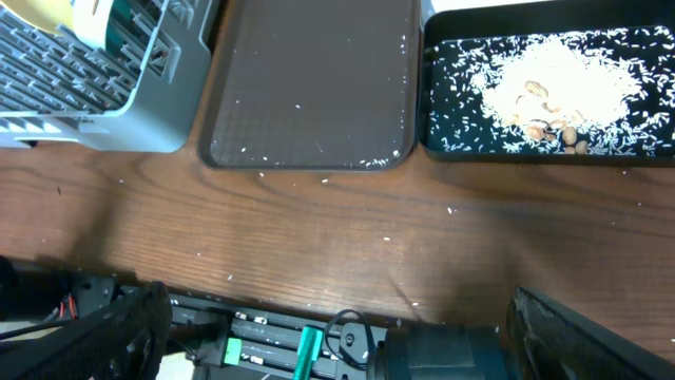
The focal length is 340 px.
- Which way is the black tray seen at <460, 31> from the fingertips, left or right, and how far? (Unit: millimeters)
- 152 mm to the right or so.
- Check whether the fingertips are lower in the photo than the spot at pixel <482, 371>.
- No.
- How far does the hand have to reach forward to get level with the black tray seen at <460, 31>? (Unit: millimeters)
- Roughly 391 mm.
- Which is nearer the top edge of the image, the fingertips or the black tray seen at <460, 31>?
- The black tray seen at <460, 31> is closer to the top edge than the fingertips.
